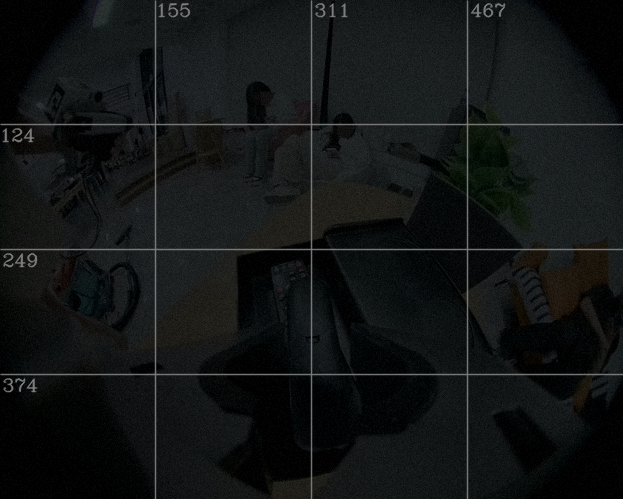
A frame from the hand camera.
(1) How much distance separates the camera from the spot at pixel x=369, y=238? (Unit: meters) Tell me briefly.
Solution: About 0.193 meters from the camera.
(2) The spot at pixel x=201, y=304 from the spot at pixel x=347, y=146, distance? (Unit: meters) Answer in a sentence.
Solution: It comes to 1.457 meters.
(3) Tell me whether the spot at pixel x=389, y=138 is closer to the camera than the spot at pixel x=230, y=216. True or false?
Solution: False.
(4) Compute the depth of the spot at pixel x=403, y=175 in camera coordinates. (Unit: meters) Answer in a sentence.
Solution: It's 1.396 meters away.
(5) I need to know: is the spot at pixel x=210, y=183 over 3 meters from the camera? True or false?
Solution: False.
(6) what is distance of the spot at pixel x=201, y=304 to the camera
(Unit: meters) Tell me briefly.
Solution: Looks like 0.186 meters.
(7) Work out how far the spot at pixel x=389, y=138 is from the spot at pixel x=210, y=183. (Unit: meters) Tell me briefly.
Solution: 2.130 meters
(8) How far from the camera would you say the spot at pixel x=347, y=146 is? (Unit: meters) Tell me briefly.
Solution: About 1.123 meters.
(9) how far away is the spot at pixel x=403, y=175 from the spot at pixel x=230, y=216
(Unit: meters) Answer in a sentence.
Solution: The distance is about 1.802 meters.
